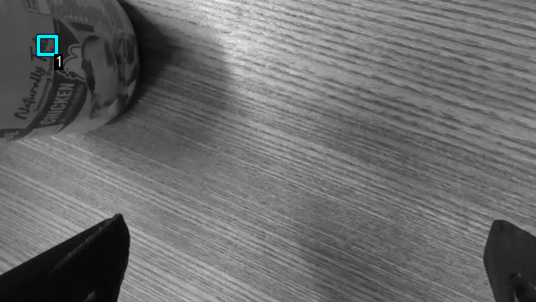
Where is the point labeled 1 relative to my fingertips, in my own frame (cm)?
left by 8.4, up by 3.8, forward by 4.4
